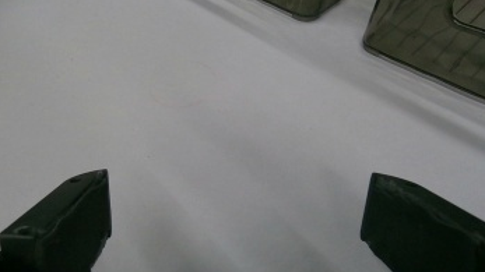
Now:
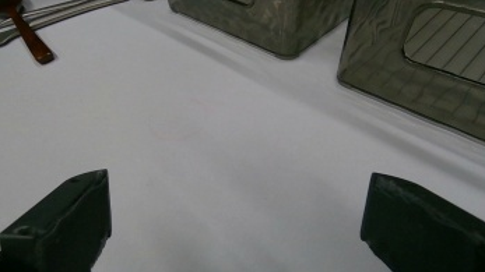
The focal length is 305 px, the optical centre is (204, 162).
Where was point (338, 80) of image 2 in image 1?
[364, 45]
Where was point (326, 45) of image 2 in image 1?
[352, 5]
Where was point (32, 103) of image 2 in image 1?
[17, 62]
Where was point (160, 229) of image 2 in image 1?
[162, 208]
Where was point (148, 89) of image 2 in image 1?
[149, 50]
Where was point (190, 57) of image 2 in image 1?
[196, 15]
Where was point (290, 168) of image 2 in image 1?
[309, 143]
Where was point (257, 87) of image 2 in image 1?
[272, 51]
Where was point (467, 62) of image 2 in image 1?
out of view
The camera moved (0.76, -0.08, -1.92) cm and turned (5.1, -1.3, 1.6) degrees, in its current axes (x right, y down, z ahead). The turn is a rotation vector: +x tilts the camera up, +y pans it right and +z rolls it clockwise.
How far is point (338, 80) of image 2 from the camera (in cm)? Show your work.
Same point in image 1: (364, 45)
Lens distortion: small
With the camera's turn undone = (364, 45) rotated by (-5.1, 1.3, -1.6) degrees = (365, 70)
Parallax in x = 365 − 338 = 27 px
Pixels from centre = 365 − 204 = 161 px
Depth = (focal length × move right − pixels from centre × move ahead) / parallax = (305 × 0.76 − 161 × (-1.92)) / 27 = (231.8 − (-309.12)) / 27 = 540.92 / 27 = 20.0 cm
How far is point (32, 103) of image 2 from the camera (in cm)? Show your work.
Same point in image 1: (17, 62)
Lens distortion: small
With the camera's turn undone = (17, 62) rotated by (-5.1, 1.3, -1.6) degrees = (28, 97)
Parallax in y = 97 − 103 = -6 px, too small to triangulate
Depth by eye ≈ 23.4 cm
